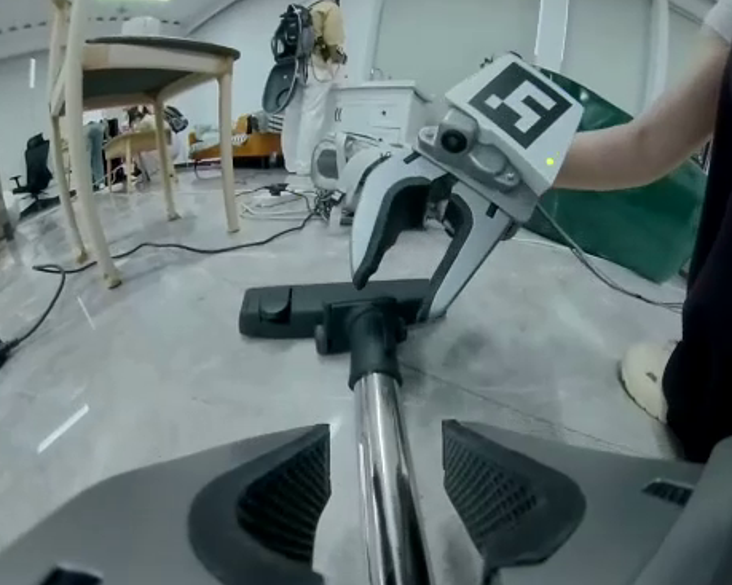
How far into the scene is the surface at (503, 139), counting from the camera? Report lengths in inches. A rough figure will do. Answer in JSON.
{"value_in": 5}
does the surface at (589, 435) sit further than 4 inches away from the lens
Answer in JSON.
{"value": true}
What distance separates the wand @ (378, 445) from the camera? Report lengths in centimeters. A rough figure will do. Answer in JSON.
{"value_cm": 12}
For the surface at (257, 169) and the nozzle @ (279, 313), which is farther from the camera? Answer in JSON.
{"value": "surface at (257, 169)"}
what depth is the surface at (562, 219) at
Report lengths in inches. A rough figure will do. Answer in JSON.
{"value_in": 31}
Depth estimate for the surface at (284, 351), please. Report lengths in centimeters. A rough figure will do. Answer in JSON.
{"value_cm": 25}
